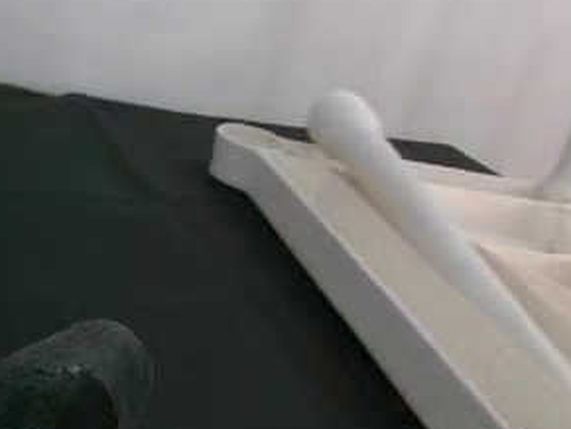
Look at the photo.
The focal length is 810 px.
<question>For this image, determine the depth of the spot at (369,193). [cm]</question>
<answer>52.7 cm or so.</answer>
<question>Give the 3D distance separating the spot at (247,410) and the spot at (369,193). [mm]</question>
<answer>Roughly 207 mm in a straight line.</answer>
